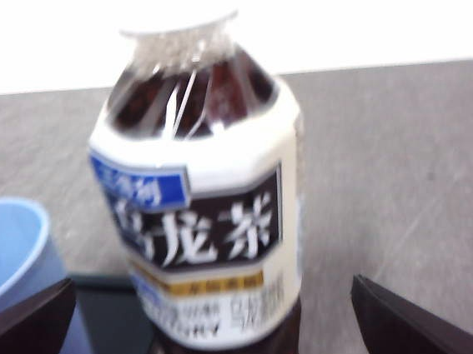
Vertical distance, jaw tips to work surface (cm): 11.7
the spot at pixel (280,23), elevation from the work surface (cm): 7.4
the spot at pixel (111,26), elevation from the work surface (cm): 9.6
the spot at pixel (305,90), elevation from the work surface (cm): 0.0
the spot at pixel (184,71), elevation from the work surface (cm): 18.1
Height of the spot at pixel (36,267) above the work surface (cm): 10.8
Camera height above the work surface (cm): 21.4
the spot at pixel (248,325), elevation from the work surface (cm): 9.3
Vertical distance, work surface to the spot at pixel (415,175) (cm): 0.0
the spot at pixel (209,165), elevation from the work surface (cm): 16.2
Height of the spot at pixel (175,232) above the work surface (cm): 14.3
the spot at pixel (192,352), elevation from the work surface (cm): 8.0
